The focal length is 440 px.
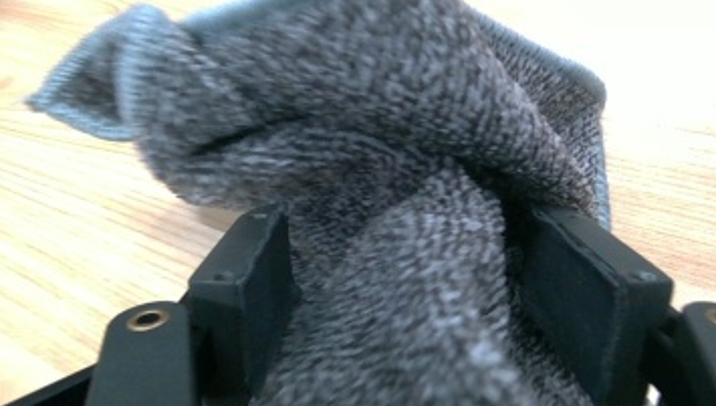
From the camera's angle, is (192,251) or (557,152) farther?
(192,251)

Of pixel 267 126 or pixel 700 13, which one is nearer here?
pixel 267 126

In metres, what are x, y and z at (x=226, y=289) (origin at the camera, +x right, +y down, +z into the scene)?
(-0.020, 0.013, 0.067)

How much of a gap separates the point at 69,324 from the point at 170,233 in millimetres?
45

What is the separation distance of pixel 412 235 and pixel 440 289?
0.53 inches

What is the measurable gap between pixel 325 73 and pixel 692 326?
7.1 cm

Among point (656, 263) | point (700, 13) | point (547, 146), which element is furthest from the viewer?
point (700, 13)

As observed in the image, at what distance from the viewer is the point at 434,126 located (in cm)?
8.3

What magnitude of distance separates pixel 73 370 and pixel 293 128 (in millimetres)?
119

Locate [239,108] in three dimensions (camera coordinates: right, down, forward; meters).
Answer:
(-0.023, -0.018, 0.086)

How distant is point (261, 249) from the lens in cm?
7.9

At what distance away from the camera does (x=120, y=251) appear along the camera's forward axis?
0.538ft

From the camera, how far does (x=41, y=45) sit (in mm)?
246

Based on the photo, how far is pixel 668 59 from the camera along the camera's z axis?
0.158m

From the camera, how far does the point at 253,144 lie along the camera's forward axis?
0.303 ft

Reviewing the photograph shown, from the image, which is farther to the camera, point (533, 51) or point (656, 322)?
point (533, 51)

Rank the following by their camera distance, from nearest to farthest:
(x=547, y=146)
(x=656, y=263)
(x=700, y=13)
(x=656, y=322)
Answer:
1. (x=656, y=322)
2. (x=547, y=146)
3. (x=656, y=263)
4. (x=700, y=13)

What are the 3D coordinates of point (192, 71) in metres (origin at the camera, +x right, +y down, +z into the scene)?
(-0.030, -0.024, 0.082)

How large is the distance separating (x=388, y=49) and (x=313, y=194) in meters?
0.036

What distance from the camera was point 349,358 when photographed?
80mm

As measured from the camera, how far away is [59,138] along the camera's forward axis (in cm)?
20.3

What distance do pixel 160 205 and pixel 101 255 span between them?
0.027 metres

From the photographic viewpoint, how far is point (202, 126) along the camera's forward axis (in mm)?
87
